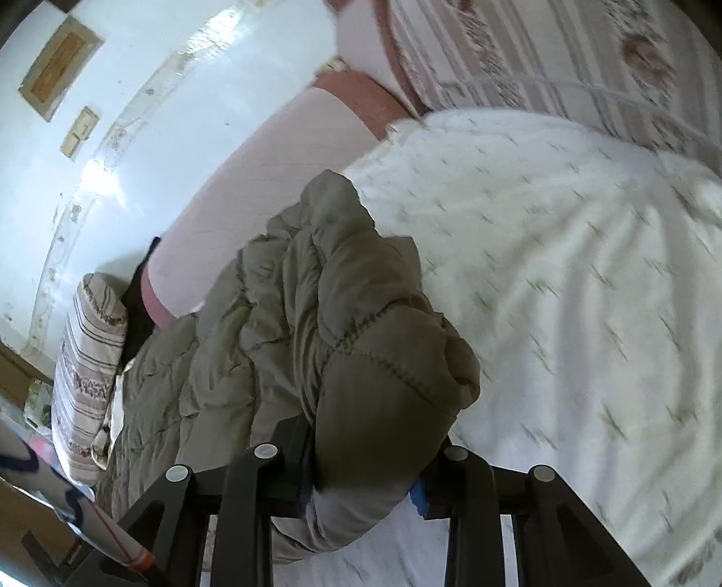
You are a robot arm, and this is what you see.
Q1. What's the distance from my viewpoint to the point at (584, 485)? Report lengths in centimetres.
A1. I'd say 10.0 centimetres.

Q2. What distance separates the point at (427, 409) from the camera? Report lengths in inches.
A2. Maybe 2.9 inches.

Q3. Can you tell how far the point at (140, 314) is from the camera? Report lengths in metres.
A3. Around 0.707 metres.

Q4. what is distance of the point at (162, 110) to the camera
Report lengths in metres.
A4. Somewhere near 0.608 metres.

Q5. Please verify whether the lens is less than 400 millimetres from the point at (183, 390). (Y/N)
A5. Y

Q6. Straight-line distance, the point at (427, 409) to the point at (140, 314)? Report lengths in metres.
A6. Close to 0.921 metres.

